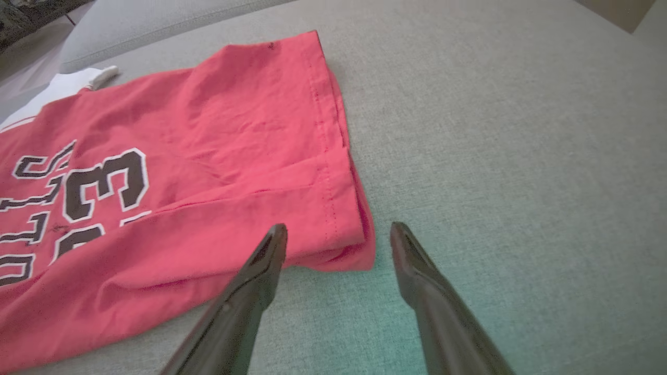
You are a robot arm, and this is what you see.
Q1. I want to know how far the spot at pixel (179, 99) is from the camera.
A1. 212 millimeters.

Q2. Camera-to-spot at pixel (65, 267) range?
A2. 135 millimeters.

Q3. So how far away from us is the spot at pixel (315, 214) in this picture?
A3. 140 millimeters.

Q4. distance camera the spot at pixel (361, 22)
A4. 269 millimeters.

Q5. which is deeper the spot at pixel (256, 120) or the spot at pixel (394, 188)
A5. The spot at pixel (256, 120).

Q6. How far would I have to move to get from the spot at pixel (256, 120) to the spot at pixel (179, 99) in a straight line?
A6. 77 millimeters.

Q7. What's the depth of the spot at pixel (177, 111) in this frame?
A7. 208 millimeters.

